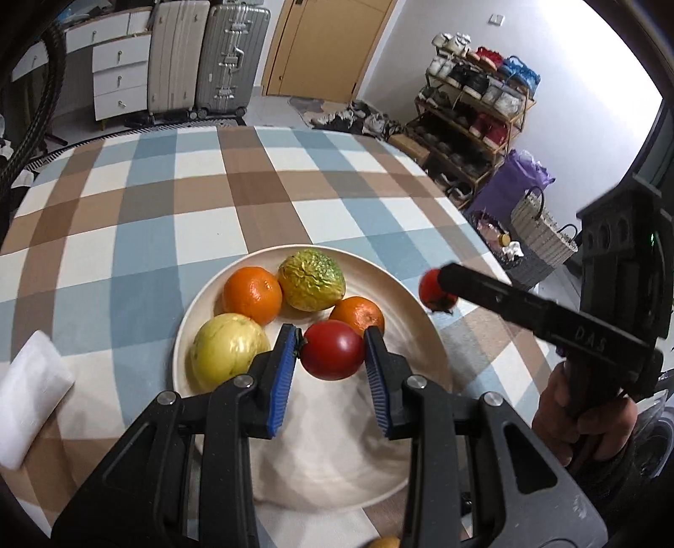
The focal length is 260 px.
Is the wrinkled green-yellow fruit located at (312, 280) less than 3 inches wide? Answer yes or no. yes
Which way, closer to the camera or farther from it, must the cream plate located at (405, 295) be carried to arrive at the round red tomato located at (333, 355)? closer
Would carrying the pale yellow fruit located at (228, 350) to the cream plate located at (405, 295) move it farther from the camera or closer to the camera? farther
Toward the round red tomato located at (333, 355): must the pale yellow fruit located at (228, 350) shift left or right in the frame? right
which direction does the cream plate located at (405, 295) need to be dragged to reach the pale yellow fruit located at (228, 350), right or left? left
depth check: moving the wrinkled green-yellow fruit located at (312, 280) to the round red tomato located at (333, 355), does it go closer to the camera or farther from it? closer
